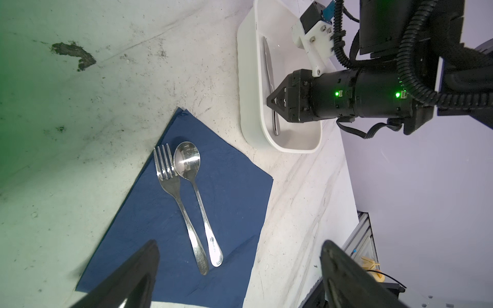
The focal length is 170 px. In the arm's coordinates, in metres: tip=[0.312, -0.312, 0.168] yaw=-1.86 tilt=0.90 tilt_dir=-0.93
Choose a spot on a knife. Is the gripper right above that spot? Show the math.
Knife: pixel (268, 60)
Going straight down, the gripper lands at: (167, 219)
Offset right in the picture ≈ 0.170 m
Offset up in the picture ≈ 0.272 m
Picture right, in the arm's axes = (cos(yaw), sin(yaw)) = (cos(-1.86), sin(-1.86)) = (-0.285, -0.958)
Picture up, in the arm's axes = (-sin(yaw), cos(yaw)) = (0.958, -0.285)
Move = offset right * picture right + offset up * picture up = 0.170 * (-0.285, -0.958) + 0.272 * (0.958, -0.285) = (0.212, -0.240) m
Target = tip + move = (0.312, -0.312) + (0.212, -0.240) = (0.524, -0.552) m
Length of the move = sqrt(0.212^2 + (-0.240)^2) = 0.320 m
Lined up (within 0.02 m)? 0.320 >= 0.02, so no
